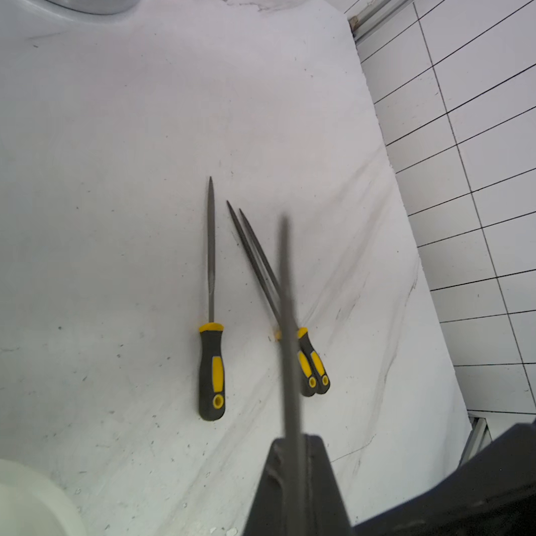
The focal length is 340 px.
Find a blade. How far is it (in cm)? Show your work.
Location: (211, 210)
Endpoints: (210, 177), (212, 322)
Apparent span = √((212 − 210)² + (322 − 177)²) = 145 px
Real span ≈ 11.6 cm
Depth = focal length × real span ÷ apparent span = 340 × 11.6 ÷ 145 = 27.2 cm
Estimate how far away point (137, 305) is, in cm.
22.4
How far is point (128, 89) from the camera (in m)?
0.257
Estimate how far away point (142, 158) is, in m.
0.251
